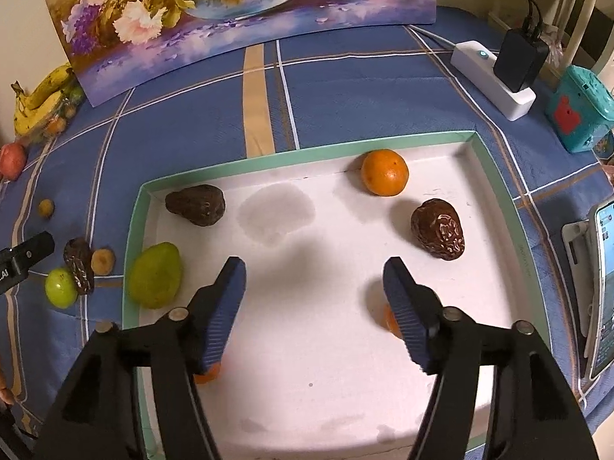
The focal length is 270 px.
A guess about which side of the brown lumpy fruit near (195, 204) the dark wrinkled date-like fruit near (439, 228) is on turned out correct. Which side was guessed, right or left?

Right.

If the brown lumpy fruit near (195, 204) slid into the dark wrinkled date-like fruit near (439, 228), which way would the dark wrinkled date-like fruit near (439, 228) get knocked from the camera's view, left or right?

Right.

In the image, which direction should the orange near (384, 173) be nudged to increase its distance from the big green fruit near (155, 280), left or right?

Right.

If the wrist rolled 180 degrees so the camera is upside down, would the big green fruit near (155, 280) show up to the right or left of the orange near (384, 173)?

Right.

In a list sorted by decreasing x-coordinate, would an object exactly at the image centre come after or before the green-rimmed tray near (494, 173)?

After.

